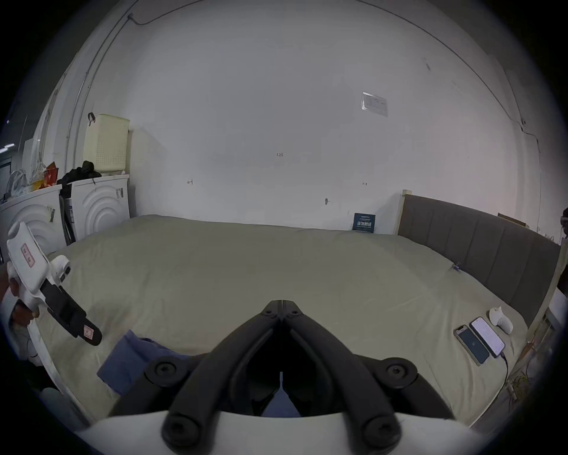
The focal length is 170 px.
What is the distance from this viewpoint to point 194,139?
0.991 meters

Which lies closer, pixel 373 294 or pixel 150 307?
pixel 150 307

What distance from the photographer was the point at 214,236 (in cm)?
79.8

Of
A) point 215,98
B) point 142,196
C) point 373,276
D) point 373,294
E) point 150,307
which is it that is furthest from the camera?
point 142,196

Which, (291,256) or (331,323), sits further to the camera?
(291,256)

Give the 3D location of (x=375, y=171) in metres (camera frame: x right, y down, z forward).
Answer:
(0.652, -0.402, 1.051)

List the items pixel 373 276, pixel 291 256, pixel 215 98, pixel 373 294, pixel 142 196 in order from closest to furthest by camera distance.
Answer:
pixel 373 294
pixel 373 276
pixel 291 256
pixel 215 98
pixel 142 196

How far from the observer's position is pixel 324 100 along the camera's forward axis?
3.029ft

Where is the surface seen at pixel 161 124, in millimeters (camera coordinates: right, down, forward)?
(-989, -829, 942)

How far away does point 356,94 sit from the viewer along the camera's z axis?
0.897 metres

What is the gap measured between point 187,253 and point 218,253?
0.415 ft

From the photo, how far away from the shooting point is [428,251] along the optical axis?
0.674 metres

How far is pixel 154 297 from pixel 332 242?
30.93 inches

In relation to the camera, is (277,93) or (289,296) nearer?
(289,296)

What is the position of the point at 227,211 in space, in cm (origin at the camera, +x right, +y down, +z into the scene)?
(-39.2, -11.5, 112.6)

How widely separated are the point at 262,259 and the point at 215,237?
332mm

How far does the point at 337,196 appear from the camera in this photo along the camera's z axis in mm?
1101

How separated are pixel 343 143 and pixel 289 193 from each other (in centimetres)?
51.4

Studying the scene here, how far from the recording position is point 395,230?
44.37 inches

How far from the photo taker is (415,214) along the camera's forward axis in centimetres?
88.3

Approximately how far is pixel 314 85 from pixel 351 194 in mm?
829

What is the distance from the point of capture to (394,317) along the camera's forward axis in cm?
32.5

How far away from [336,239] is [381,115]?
99.6 centimetres
